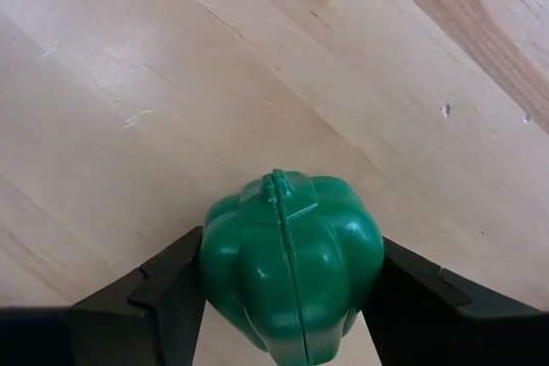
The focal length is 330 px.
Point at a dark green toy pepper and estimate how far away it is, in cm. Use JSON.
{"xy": [292, 250], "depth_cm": 7.4}
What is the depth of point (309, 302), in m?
0.073
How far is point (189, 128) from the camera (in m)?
0.112
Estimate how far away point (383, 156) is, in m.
0.111
